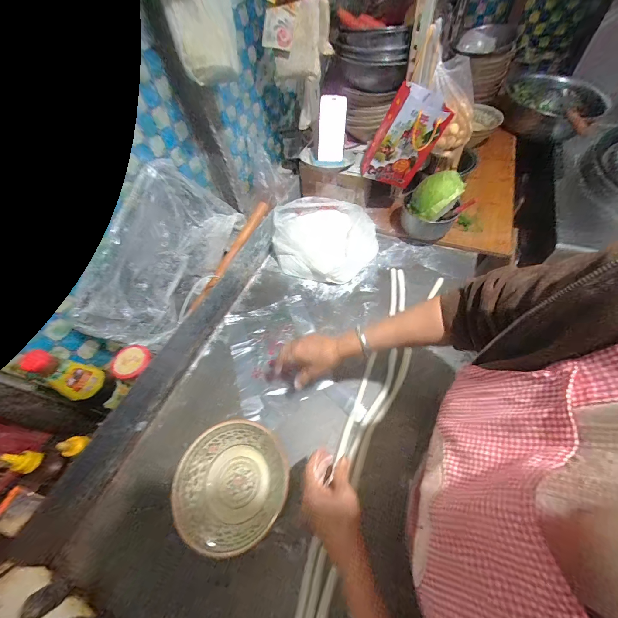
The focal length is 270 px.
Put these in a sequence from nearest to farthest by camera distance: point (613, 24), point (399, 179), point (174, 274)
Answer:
point (174, 274), point (399, 179), point (613, 24)

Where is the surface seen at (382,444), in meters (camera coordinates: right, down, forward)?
(0.147, 0.274, 0.555)

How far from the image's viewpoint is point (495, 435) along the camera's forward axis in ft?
0.762

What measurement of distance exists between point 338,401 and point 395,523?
23.0 cm

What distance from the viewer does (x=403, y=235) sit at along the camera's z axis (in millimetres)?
874

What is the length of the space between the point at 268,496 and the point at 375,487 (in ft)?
0.655

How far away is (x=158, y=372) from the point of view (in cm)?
60.3

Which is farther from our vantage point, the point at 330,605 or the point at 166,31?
the point at 166,31

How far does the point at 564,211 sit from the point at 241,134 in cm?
154.4

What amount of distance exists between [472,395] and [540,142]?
1.407 metres

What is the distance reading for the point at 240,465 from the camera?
0.543m

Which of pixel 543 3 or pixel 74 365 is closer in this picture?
pixel 74 365

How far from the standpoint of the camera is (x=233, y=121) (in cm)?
79.7

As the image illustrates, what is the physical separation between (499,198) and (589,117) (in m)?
0.580

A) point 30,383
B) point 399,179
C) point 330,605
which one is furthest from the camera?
point 399,179

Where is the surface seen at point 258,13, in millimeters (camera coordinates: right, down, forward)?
(-135, -787, 732)

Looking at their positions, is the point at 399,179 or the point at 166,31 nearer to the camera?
the point at 166,31

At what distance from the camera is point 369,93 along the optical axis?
0.758 m

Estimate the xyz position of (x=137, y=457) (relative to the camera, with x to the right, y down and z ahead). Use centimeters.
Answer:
(-35.4, 30.6, 56.6)

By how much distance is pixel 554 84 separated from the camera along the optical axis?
1.188 m

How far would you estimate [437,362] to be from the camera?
25.48 inches

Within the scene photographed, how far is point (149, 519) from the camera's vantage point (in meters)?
0.506

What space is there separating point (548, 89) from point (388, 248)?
114.3 cm
